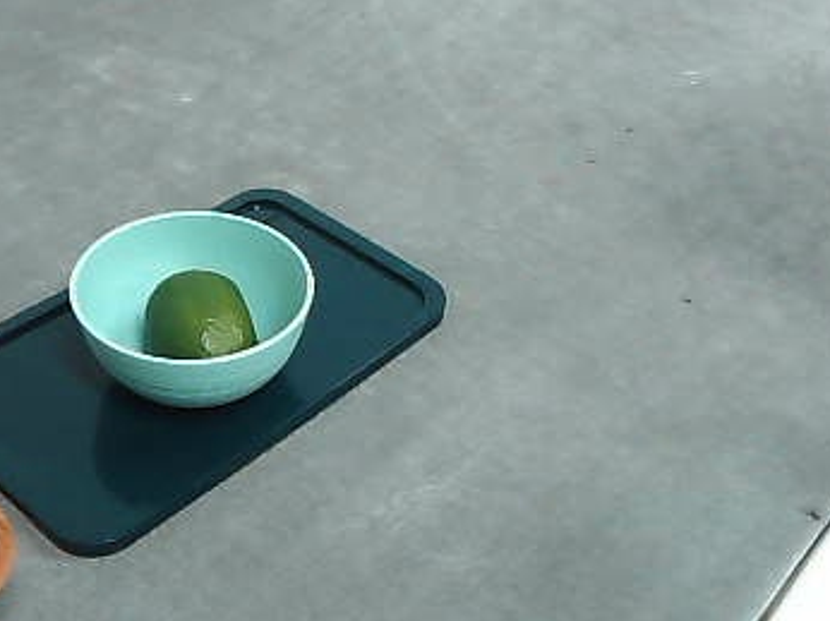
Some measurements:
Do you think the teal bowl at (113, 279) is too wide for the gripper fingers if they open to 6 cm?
Yes

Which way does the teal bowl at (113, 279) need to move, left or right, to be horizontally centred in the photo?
Right

